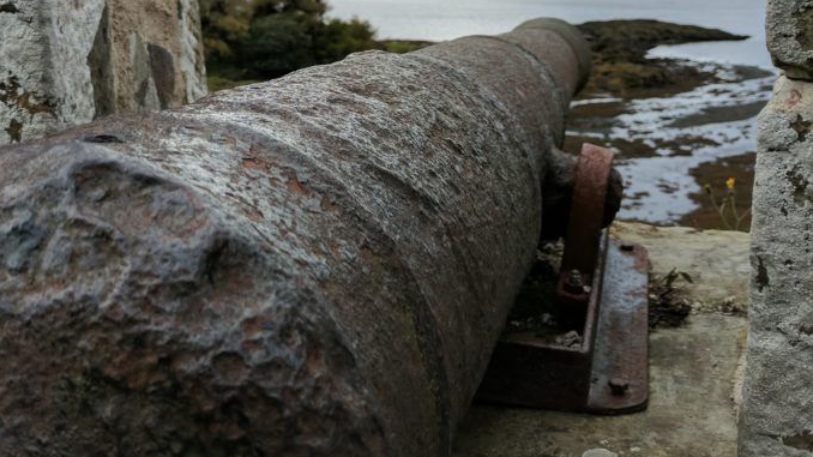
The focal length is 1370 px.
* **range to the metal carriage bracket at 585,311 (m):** 1.5
